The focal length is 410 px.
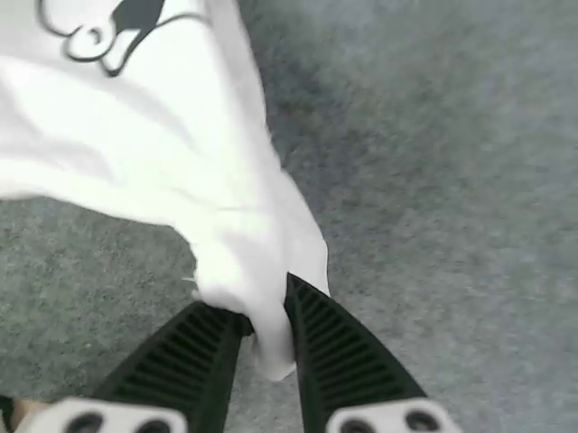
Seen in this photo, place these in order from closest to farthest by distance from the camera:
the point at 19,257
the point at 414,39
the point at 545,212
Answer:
the point at 19,257 < the point at 414,39 < the point at 545,212

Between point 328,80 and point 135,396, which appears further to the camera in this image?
point 328,80

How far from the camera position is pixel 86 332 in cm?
26.8

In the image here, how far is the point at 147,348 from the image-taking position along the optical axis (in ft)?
0.298

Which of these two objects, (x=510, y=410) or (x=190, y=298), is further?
(x=510, y=410)

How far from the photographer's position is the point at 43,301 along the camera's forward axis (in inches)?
10.18

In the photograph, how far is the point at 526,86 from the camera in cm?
33.3

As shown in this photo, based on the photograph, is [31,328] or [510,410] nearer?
[31,328]

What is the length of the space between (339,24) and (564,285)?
1.007ft

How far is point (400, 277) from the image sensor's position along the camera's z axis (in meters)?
0.328

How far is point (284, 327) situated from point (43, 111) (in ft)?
0.356

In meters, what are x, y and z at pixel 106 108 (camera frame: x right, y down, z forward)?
(-0.064, -0.036, 0.137)

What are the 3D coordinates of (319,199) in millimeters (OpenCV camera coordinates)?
(16, -13, 299)

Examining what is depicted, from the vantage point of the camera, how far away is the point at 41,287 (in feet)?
0.843

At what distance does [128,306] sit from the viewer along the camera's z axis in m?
0.273

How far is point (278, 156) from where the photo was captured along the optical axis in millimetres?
287

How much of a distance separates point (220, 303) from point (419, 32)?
27.0 cm

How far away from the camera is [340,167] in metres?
0.300

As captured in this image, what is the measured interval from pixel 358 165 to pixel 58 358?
243mm

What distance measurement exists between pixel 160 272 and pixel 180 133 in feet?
0.538

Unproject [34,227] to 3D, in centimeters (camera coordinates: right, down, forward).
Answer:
(-16.2, 0.7, 25.2)

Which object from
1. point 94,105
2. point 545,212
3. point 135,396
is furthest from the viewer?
point 545,212

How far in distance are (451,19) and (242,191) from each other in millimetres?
261
